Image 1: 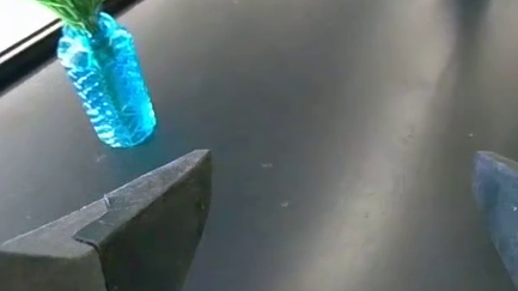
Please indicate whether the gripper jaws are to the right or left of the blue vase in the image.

right

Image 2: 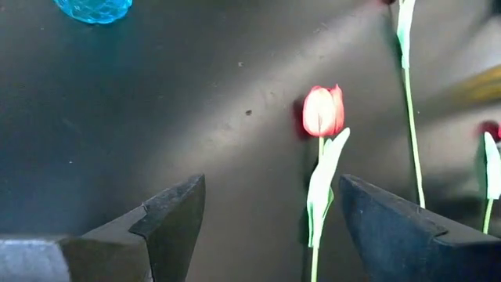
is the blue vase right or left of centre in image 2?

left

